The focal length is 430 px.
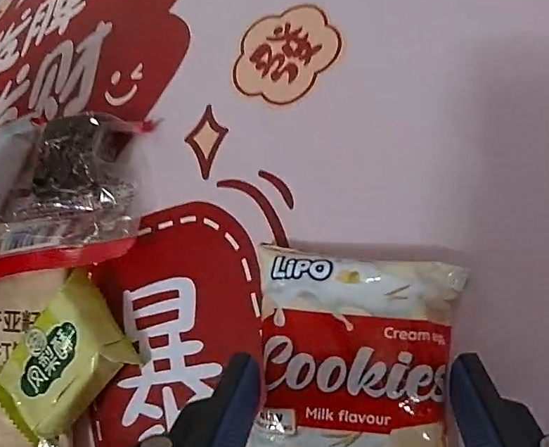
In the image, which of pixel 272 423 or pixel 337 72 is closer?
pixel 272 423

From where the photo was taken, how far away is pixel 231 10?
0.671 ft

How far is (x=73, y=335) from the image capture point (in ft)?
0.496

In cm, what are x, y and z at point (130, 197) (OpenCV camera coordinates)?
(-6.4, -1.2, 18.4)

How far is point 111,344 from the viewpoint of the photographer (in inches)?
6.06

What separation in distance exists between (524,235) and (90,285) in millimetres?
168

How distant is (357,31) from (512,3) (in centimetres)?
7.1

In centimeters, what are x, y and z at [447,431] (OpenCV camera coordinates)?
(5.0, 6.2, 11.0)

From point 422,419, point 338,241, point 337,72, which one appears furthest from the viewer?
point 337,72

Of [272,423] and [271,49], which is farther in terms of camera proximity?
[271,49]

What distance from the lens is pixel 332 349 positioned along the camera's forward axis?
0.120 m

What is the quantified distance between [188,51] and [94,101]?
0.205 feet

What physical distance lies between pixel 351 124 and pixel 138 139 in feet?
0.337

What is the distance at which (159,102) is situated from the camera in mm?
201

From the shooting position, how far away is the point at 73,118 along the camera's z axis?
191mm

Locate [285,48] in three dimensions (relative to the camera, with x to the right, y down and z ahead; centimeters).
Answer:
(0.3, -7.8, 18.2)

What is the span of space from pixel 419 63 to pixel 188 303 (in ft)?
0.427

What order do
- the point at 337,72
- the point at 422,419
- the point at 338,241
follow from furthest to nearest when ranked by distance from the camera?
1. the point at 337,72
2. the point at 338,241
3. the point at 422,419

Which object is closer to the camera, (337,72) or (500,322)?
(500,322)

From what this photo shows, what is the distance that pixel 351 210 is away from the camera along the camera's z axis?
14.8 centimetres

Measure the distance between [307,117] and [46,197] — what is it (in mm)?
124

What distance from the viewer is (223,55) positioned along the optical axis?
195 mm

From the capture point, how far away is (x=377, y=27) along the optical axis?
16.9 centimetres
